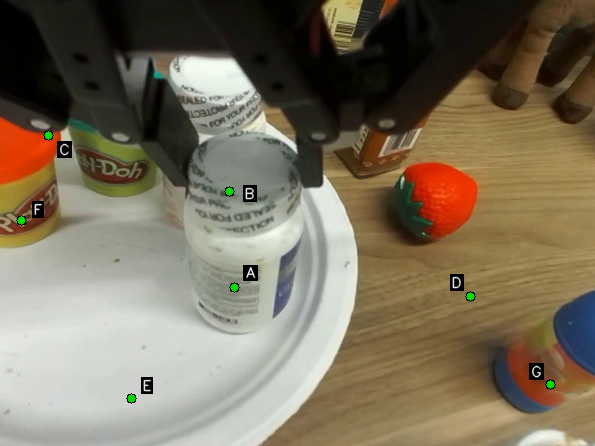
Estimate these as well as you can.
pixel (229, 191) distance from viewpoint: 15 cm
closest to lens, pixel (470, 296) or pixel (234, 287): Pixel (234, 287)
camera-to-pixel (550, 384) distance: 19 cm
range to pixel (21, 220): 20 cm
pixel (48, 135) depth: 19 cm
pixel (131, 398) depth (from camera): 18 cm
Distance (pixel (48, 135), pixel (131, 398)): 11 cm
